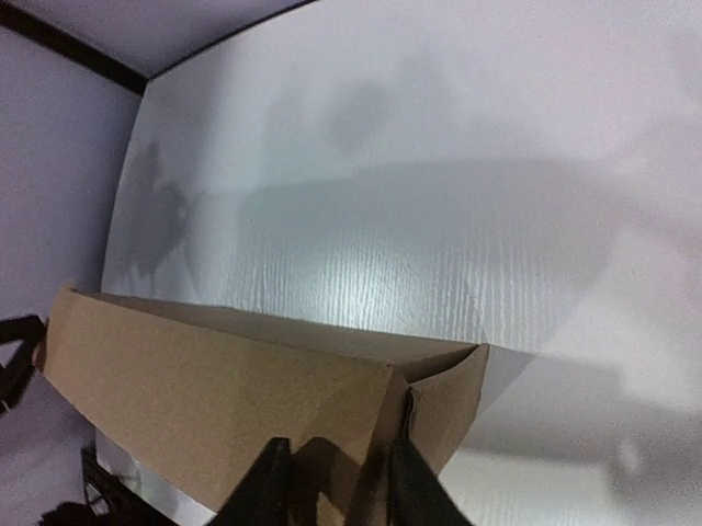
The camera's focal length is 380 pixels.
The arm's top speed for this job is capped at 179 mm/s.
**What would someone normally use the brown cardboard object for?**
It is normally used for holding, storing or shipping things.

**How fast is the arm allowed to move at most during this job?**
The arm may move at up to 179 mm/s.

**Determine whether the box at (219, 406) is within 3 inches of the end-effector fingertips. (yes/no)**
yes

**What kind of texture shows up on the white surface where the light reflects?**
Fine wood-grain-like streaks

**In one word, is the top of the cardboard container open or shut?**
Open

